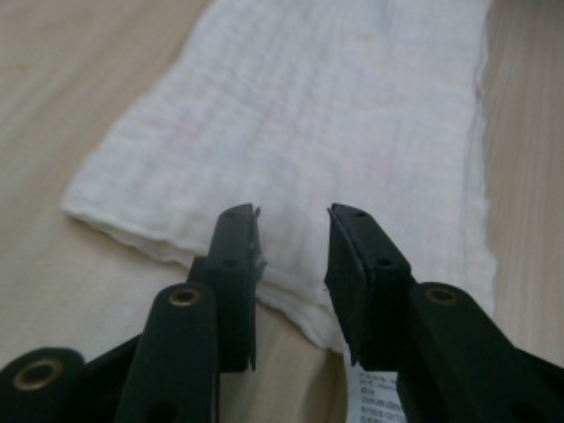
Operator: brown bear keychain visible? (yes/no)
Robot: no
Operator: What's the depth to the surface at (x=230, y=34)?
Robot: 0.178 m
